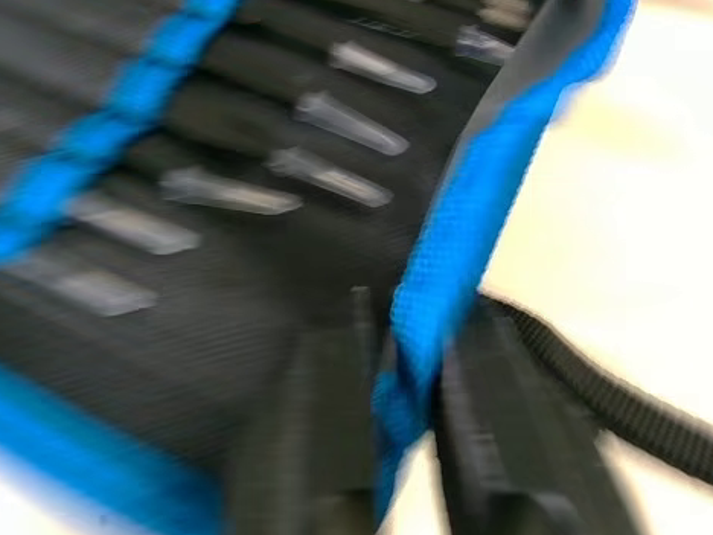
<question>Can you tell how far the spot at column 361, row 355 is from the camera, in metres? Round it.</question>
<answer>0.07 m.</answer>
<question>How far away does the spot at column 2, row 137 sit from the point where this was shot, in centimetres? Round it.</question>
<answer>It's 13 cm away.</answer>
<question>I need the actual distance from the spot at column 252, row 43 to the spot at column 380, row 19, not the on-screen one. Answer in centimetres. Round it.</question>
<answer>Approximately 4 cm.</answer>
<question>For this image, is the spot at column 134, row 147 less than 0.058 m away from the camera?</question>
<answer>no</answer>
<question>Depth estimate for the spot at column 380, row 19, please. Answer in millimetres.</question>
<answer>The spot at column 380, row 19 sits about 163 mm away.</answer>
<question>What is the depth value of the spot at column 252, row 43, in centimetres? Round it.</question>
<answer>15 cm.</answer>
